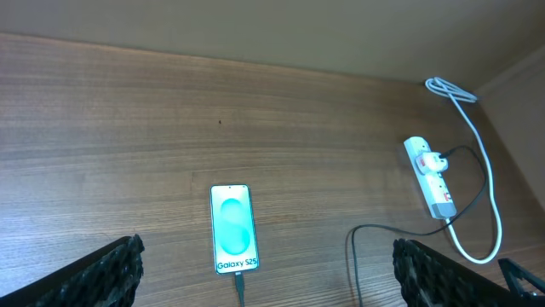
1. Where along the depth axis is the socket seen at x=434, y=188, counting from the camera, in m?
0.634
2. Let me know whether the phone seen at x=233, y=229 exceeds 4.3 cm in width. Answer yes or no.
yes
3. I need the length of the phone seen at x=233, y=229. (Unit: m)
0.142
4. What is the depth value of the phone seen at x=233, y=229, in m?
0.461
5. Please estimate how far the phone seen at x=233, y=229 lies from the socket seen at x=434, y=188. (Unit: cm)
47.5
